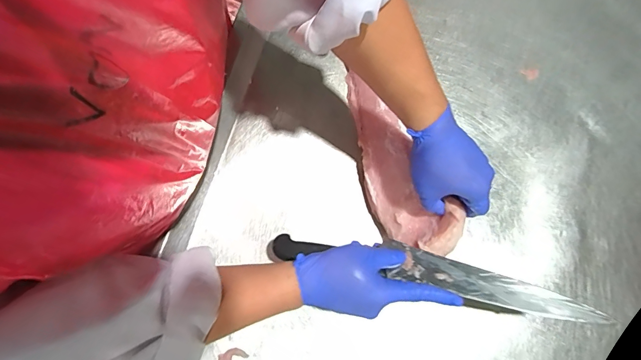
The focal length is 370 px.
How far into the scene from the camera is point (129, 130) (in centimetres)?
28.4

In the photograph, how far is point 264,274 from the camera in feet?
1.246

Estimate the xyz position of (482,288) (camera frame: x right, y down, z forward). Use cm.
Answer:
(17.6, 11.7, 40.6)

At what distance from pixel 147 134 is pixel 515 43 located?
0.578m

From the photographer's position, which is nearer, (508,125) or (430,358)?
(430,358)

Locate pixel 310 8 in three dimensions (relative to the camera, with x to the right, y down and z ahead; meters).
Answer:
(-0.008, -0.147, 0.322)

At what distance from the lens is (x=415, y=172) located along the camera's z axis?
40.5 cm

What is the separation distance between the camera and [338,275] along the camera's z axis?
0.383 metres

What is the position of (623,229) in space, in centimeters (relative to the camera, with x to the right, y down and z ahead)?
(43.4, 7.1, 53.7)

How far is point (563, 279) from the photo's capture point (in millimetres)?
513

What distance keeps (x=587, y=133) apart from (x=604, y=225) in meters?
0.139

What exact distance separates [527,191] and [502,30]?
0.879ft

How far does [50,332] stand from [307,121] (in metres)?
0.398

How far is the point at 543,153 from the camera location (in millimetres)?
560

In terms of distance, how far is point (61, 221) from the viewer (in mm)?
244

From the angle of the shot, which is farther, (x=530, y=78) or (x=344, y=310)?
(x=530, y=78)

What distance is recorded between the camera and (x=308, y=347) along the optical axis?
1.596 ft

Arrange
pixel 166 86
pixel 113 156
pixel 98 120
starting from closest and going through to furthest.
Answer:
pixel 98 120
pixel 113 156
pixel 166 86

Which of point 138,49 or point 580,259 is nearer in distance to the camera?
point 138,49

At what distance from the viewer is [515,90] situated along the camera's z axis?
583mm

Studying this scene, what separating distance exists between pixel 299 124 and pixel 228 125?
0.104 meters

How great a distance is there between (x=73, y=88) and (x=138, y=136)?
7.4cm

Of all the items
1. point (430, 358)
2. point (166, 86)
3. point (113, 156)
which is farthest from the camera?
point (430, 358)
